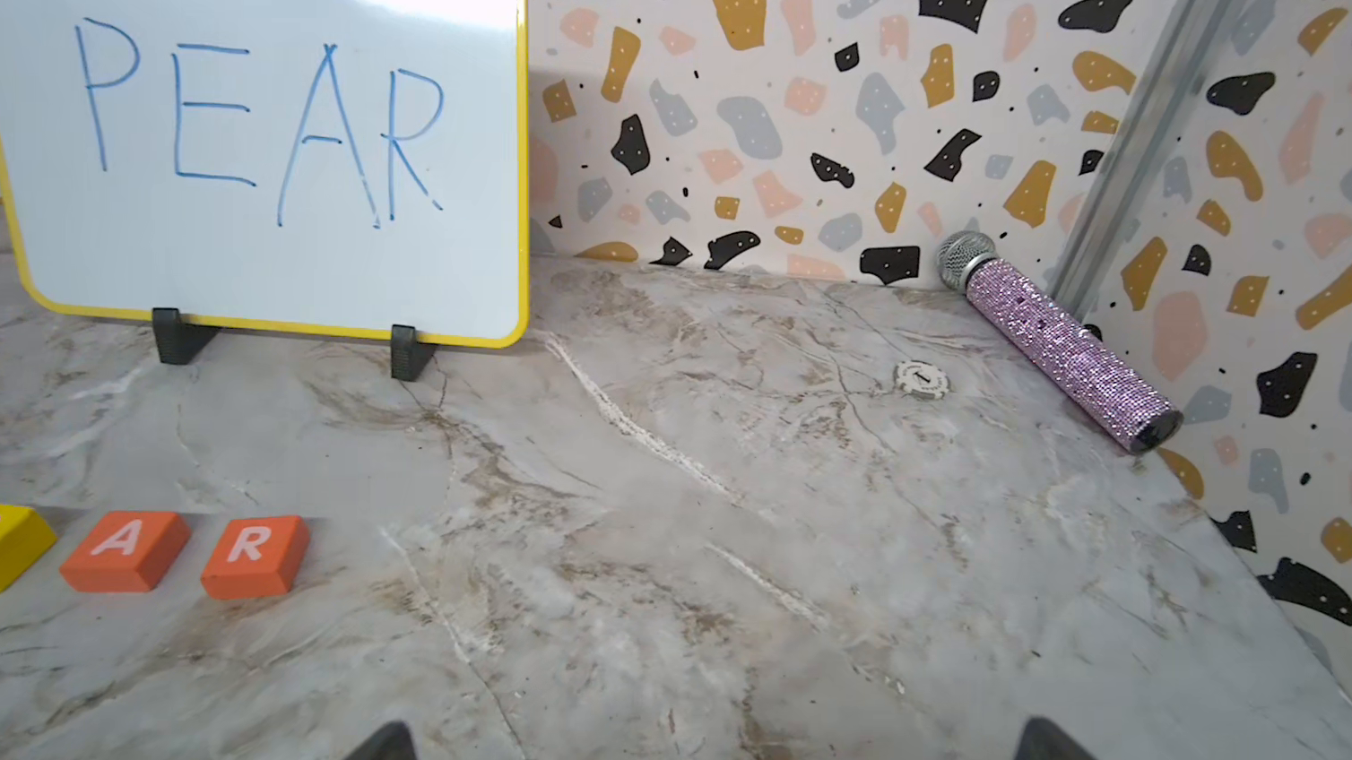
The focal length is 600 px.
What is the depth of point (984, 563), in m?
0.32
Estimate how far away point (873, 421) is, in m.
0.39
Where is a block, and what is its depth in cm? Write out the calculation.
Pixel: (124, 559)
Edge pixels: (125, 512), (125, 591)
Span in pixels = 591 - 512 = 79 px
Actual span ≈ 3.4 cm
Depth = focal length × actual span / span in pixels = 600 × 3.4 / 79 = 25.8 cm
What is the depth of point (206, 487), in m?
0.30
